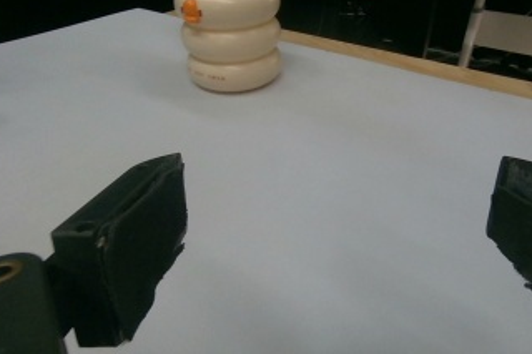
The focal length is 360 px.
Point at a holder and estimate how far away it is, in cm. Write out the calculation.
Location: (230, 32)
Edges: (182, 34), (280, 34)
Size in pixels = 280 − 182 = 98 px
True size ≈ 9.6 cm
Distance = focal length × true size / size in pixels = 360 × 9.6 / 98 = 35.3 cm
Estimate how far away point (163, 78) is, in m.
0.406
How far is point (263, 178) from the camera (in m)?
0.265
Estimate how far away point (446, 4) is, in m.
1.589
